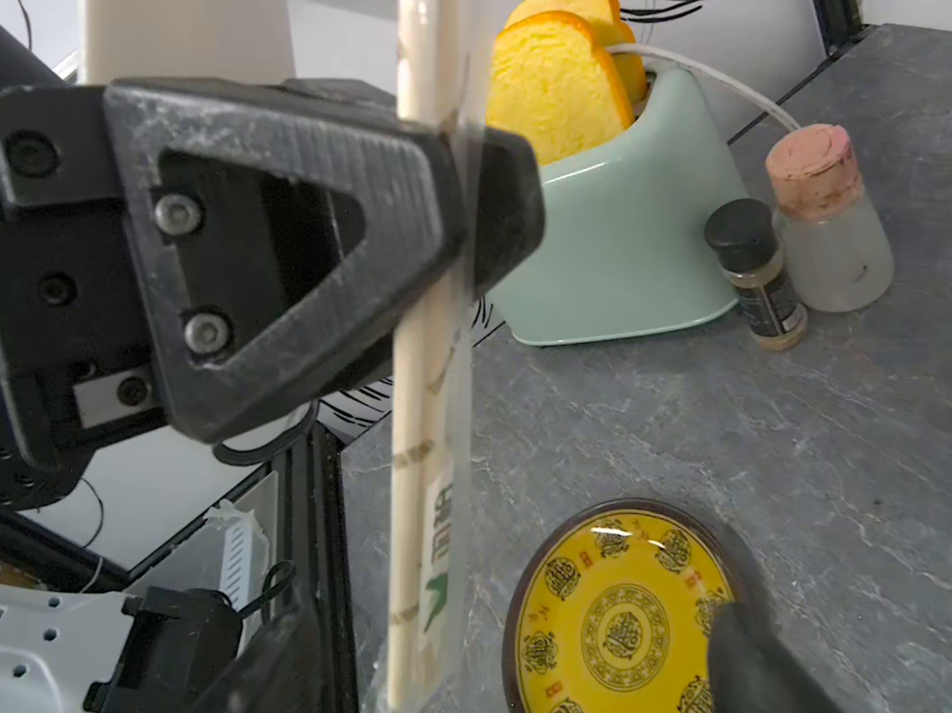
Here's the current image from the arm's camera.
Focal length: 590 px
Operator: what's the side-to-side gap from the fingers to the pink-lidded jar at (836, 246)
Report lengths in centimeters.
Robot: Right: 21 centimeters
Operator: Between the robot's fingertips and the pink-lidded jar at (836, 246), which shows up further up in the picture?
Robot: The pink-lidded jar at (836, 246)
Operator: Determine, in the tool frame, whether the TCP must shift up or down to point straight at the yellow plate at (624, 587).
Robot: Down
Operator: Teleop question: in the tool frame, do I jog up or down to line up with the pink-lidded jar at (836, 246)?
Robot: Down
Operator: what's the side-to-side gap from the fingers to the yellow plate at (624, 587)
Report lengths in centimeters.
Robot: Right: 7 centimeters
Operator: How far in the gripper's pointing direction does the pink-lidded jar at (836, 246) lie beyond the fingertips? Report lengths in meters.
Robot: 0.29 meters
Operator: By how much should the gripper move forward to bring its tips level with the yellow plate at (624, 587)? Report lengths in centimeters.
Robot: 19 centimeters
